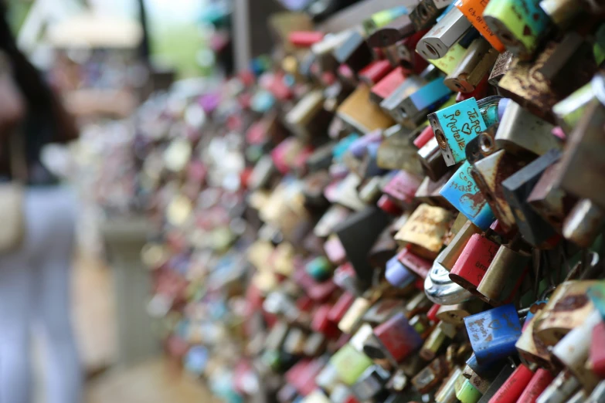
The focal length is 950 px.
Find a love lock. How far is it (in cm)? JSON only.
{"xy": [443, 286], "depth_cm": 53.0}
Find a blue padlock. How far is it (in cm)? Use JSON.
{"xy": [467, 198], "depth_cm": 50.8}
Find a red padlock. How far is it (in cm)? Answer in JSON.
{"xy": [474, 262], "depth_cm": 50.3}
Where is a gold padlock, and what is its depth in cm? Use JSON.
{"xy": [564, 311], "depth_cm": 43.9}
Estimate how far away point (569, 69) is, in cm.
45.5
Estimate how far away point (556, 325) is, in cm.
43.7
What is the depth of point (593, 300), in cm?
41.9
